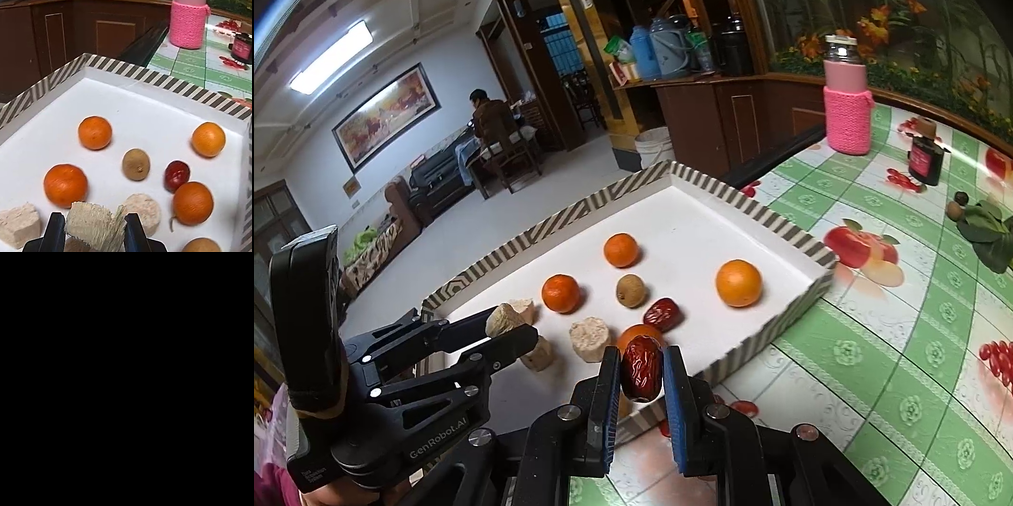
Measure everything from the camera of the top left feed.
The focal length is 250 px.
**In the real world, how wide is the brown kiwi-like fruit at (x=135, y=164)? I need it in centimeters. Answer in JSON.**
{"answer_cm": 2.3}

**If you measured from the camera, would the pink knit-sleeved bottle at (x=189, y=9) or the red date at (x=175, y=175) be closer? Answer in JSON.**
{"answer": "red date"}

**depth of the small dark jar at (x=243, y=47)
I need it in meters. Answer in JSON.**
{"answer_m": 0.416}

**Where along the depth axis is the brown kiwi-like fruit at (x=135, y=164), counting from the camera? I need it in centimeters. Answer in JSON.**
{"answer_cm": 19.3}

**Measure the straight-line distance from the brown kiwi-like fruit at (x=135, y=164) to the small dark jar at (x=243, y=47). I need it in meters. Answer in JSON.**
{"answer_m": 0.441}

